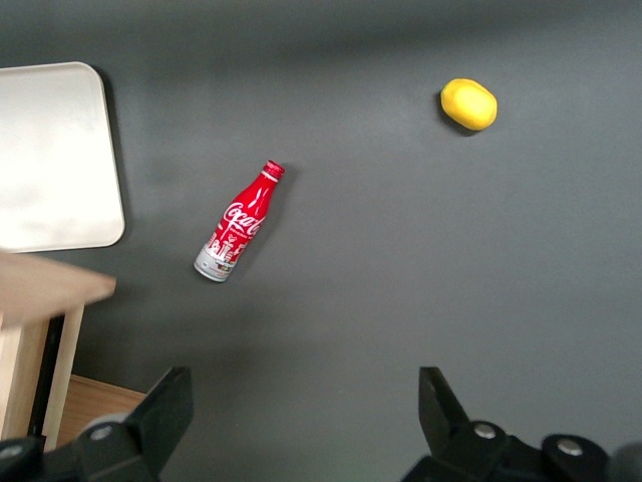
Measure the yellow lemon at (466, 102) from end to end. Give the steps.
Real size ≈ 8.3 cm
Edge pixels: (443, 87), (494, 121)
Apparent size = √((494 - 443)² + (121 - 87)²) = 61 px
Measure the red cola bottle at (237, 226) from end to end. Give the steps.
Real size ≈ 19.2 cm
Edge pixels: (206, 277), (277, 164)
Apparent size = √((277 - 206)² + (277 - 164)²) = 133 px
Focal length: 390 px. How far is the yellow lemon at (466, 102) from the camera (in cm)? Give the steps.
Distance from the camera = focal length × real size / apparent size = 390 × 8.3 / 61 = 53.1 cm
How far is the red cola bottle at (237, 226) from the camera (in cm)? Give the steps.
Distance from the camera = focal length × real size / apparent size = 390 × 19.2 / 133 = 56.3 cm
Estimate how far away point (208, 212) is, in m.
0.576
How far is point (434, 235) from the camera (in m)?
0.575
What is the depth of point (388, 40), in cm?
53.3
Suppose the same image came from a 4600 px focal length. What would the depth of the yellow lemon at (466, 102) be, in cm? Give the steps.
Distance from the camera = focal length × real size / apparent size = 4600 × 8.3 / 61 = 625.9 cm
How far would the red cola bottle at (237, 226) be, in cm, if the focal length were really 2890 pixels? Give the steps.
Distance from the camera = focal length × real size / apparent size = 2890 × 19.2 / 133 = 417.2 cm
